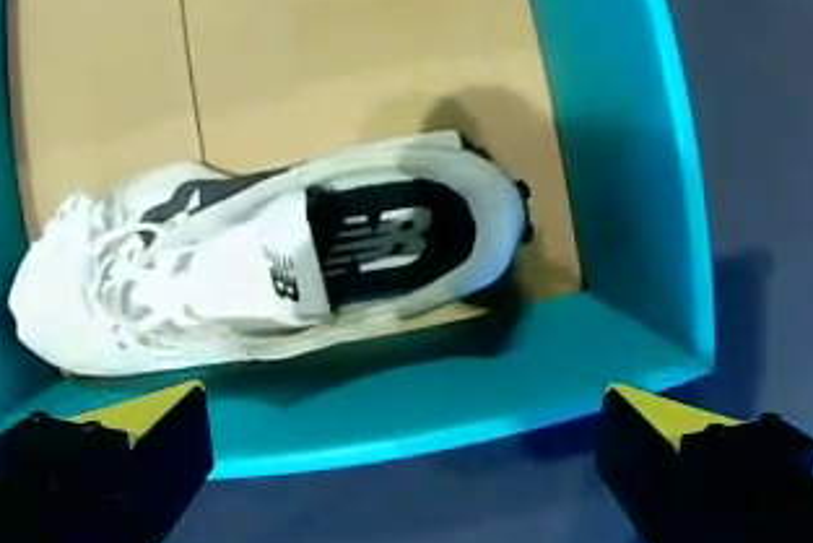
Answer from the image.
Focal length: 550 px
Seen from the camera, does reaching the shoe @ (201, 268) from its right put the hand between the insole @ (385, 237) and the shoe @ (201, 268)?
yes
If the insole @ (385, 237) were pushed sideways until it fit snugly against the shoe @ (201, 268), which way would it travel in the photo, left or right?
left
